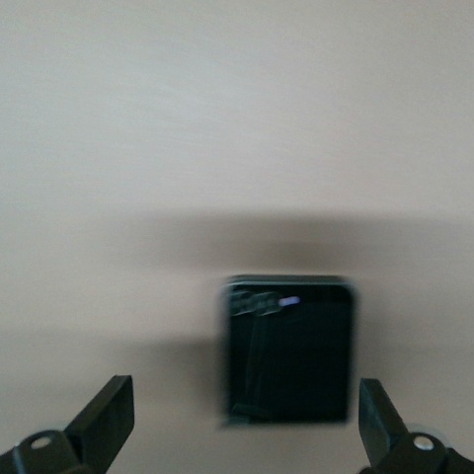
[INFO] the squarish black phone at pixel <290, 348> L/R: Right.
